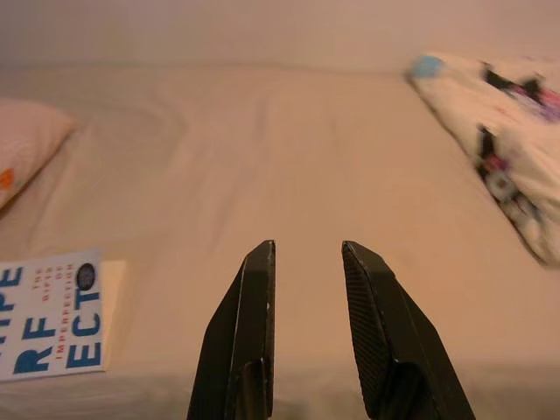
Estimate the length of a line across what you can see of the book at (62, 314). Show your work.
Physical size ~ 14.4 cm
Edge pixels: (62, 255), (62, 374)
Size in the image = 374 - 255 = 119 px
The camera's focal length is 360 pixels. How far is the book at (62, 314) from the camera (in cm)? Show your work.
Depth = focal length * physical size / size in the image = 360 * 14.4 / 119 = 43.6 cm
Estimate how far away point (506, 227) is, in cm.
62.0
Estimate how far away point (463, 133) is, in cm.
79.9
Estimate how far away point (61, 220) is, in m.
0.584
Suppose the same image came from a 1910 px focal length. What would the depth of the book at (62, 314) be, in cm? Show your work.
Depth = focal length * physical size / size in the image = 1910 * 14.4 / 119 = 231.1 cm
